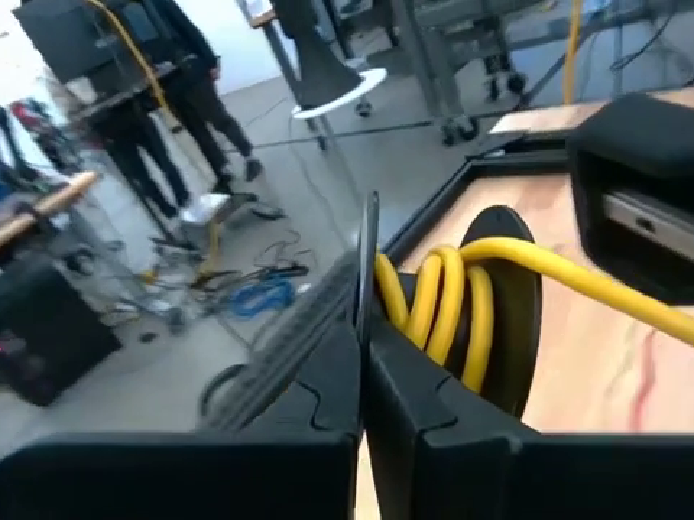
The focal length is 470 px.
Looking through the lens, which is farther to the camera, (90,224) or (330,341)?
(90,224)

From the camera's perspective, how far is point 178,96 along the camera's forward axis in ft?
8.200

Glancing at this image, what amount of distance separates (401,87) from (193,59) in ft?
6.709

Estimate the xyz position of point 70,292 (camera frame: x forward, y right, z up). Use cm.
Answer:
(208.8, -129.4, -15.2)

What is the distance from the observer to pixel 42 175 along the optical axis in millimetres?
2139

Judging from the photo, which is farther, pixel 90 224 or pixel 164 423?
pixel 90 224

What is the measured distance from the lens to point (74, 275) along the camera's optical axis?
243.2cm

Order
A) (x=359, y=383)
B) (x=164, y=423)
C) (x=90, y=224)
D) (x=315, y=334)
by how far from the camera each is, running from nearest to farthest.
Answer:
(x=359, y=383), (x=315, y=334), (x=164, y=423), (x=90, y=224)

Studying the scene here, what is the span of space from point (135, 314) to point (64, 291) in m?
0.444

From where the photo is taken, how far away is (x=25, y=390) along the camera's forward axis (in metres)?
2.007

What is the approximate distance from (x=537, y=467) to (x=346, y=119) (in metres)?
3.972

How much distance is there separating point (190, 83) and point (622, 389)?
2682mm

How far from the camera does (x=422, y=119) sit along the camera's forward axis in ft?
10.355

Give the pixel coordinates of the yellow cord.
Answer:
(456, 295)

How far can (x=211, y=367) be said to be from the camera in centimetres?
179.8

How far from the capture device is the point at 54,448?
3.1cm

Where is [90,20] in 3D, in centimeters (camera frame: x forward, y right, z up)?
(217.2, -124.2, 115.8)

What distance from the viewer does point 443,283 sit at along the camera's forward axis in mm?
112
